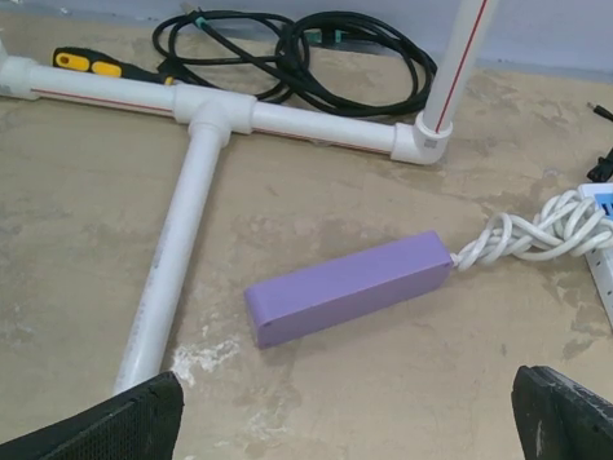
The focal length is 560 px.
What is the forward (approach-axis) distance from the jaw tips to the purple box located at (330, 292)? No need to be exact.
Approx. 7 inches.
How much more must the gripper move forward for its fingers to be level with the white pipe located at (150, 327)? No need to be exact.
Approx. 6 inches.
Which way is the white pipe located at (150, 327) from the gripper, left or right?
Left.
